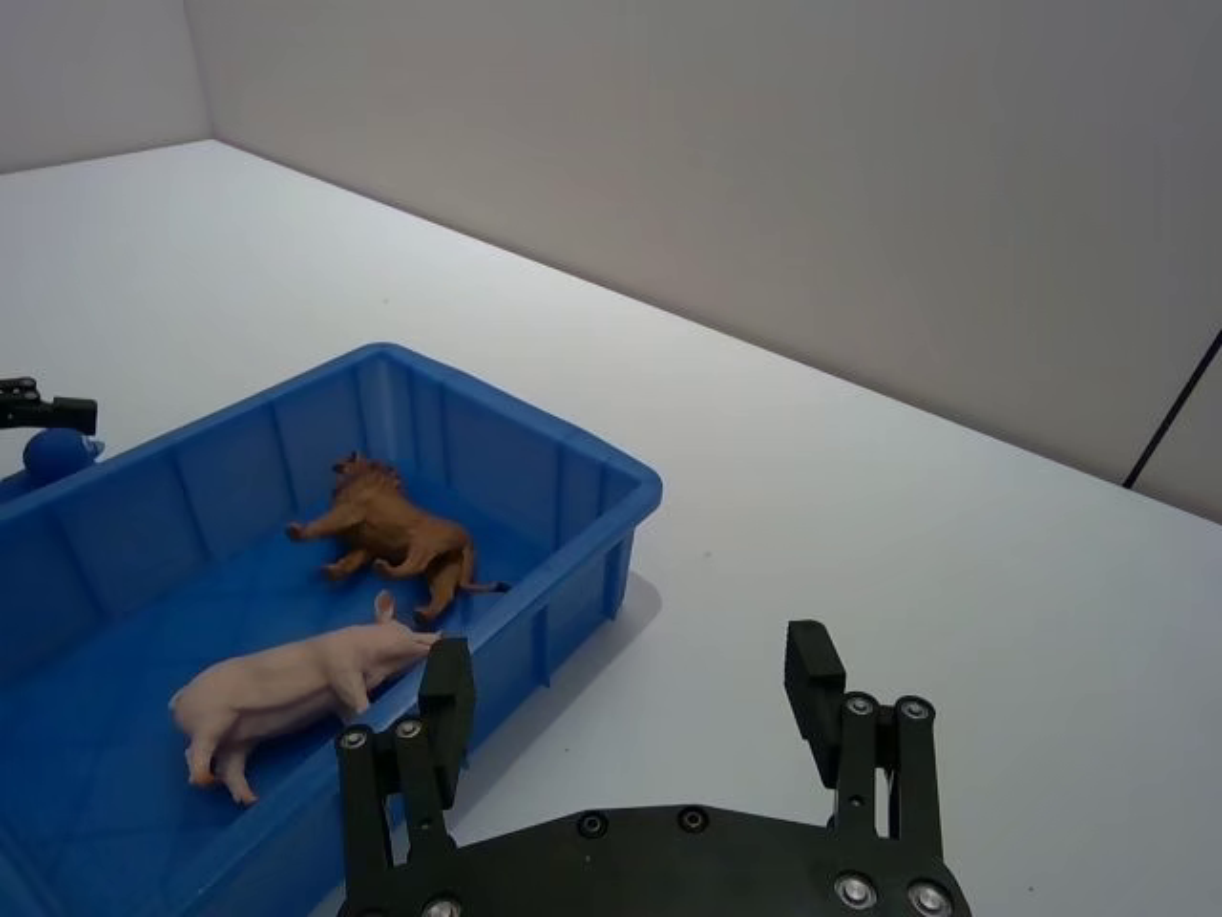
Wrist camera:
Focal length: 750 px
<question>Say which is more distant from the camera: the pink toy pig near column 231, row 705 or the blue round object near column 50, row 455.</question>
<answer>blue round object</answer>
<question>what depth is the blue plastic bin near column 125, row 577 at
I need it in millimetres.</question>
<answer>313</answer>
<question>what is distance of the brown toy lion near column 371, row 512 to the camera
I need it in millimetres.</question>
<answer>344</answer>
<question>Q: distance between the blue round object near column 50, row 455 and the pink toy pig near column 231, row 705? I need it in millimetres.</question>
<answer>176</answer>
